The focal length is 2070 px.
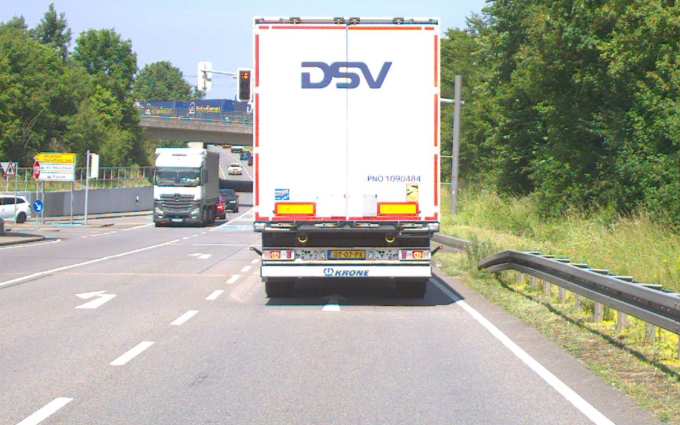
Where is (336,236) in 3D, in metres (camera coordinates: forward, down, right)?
(31.47, 0.37, -0.06)

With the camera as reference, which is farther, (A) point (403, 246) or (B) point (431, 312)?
(A) point (403, 246)

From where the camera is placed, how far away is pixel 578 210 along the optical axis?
56.9 m

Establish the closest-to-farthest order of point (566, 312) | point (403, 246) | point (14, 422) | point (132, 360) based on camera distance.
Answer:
1. point (14, 422)
2. point (132, 360)
3. point (566, 312)
4. point (403, 246)

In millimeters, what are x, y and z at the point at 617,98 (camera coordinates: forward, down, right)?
(56351, -3078, 7574)

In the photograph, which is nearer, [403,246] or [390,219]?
[390,219]

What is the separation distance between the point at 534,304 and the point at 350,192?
2.94 m

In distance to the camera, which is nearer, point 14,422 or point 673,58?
point 14,422

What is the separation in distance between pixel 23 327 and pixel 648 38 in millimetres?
26913

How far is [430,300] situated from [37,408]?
15958mm

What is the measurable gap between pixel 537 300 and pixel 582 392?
1305cm

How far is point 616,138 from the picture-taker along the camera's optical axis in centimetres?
5901

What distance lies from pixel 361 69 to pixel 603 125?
88.1 feet

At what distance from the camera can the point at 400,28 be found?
2795cm

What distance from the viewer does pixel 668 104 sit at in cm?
4632

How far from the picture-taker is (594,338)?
21.9 m

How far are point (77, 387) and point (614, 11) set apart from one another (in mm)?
32023

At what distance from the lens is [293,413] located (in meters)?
14.5

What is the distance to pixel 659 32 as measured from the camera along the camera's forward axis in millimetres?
50240

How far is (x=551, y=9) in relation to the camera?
58902 mm

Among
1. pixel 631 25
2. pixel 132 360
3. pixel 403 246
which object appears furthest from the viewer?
pixel 631 25

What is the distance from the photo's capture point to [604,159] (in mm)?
55468

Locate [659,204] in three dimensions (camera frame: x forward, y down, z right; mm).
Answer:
(46861, -190, 7264)
